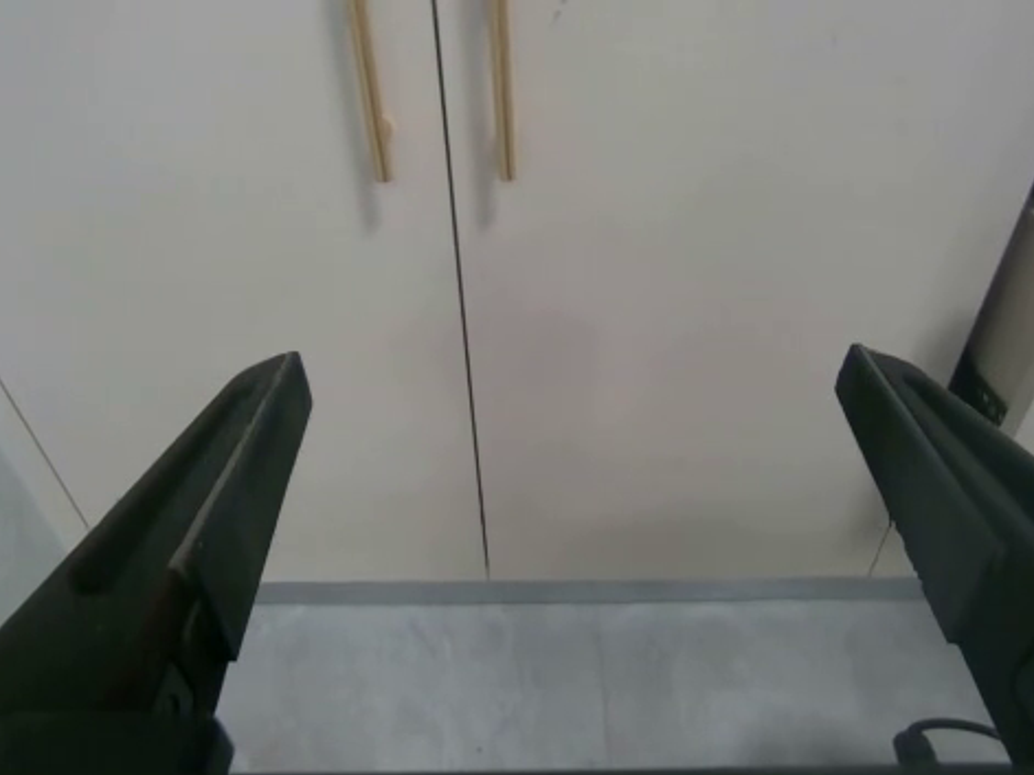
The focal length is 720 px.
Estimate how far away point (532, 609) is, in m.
0.836
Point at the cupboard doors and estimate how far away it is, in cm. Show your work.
Position in the image: (705, 286)
Opposite edges: (466, 289), (984, 289)
Apparent span = 984 - 466 = 518 px
True span ~ 40.1 cm
Depth = focal length * true span / apparent span = 720 * 40.1 / 518 = 55.7 cm
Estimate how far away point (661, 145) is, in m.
0.477
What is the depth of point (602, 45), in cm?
43.7
